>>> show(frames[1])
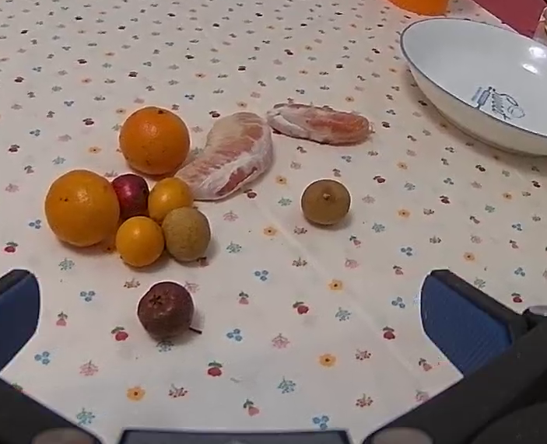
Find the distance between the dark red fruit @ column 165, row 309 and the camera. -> about 9.9 in
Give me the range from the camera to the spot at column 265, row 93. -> about 17.1 in
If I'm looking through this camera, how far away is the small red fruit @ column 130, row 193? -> about 11.8 in
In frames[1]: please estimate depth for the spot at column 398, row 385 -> about 10.3 in
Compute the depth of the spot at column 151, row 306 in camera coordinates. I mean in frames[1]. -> about 9.9 in
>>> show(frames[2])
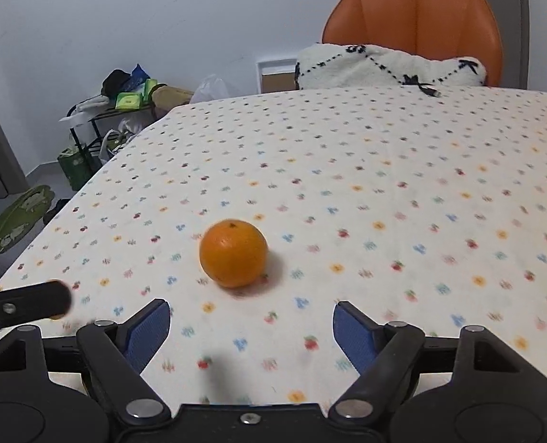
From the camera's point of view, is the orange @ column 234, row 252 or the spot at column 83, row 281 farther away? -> the spot at column 83, row 281
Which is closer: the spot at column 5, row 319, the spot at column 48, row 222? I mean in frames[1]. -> the spot at column 5, row 319
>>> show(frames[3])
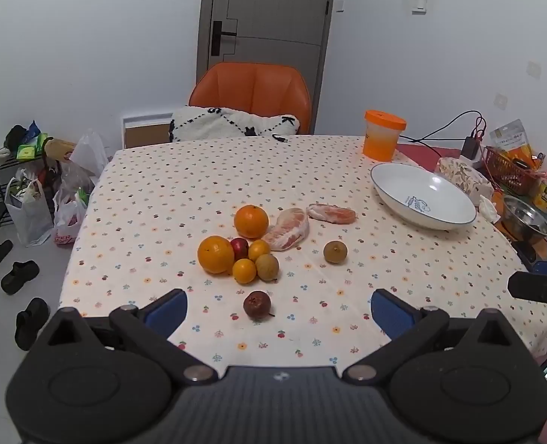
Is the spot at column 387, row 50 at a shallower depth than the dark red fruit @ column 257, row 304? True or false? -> false
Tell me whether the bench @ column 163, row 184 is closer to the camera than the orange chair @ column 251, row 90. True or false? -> true
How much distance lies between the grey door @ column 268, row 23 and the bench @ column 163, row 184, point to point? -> about 62.8 in
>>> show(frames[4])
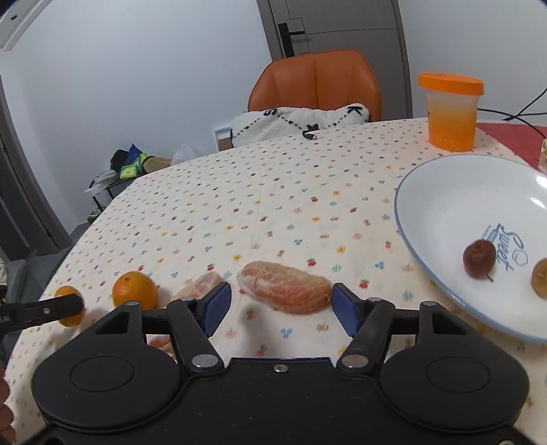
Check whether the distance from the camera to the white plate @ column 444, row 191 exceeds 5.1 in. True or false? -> true
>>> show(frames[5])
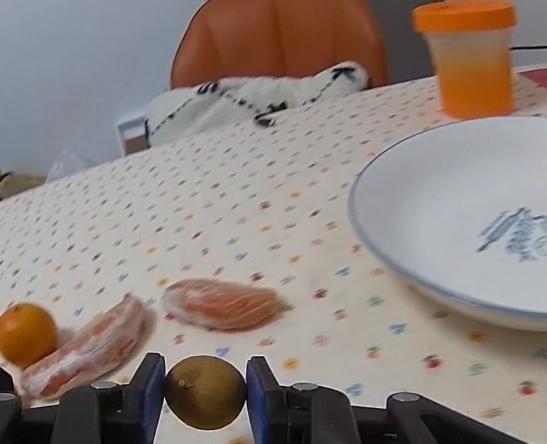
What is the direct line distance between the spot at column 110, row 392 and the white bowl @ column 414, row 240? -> about 8.0 in
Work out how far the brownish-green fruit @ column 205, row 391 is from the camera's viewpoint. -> about 4.7 in
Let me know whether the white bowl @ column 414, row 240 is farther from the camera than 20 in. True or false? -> false
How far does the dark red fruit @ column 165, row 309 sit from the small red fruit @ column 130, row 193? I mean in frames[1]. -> about 3.1 in
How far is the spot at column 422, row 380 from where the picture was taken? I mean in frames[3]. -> about 2.0 in
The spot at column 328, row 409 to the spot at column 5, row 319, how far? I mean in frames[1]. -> about 6.5 in
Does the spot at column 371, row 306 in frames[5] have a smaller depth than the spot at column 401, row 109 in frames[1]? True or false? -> true
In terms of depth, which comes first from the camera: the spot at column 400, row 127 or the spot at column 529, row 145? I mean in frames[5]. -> the spot at column 529, row 145
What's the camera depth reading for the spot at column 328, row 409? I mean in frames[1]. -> about 9.7 in
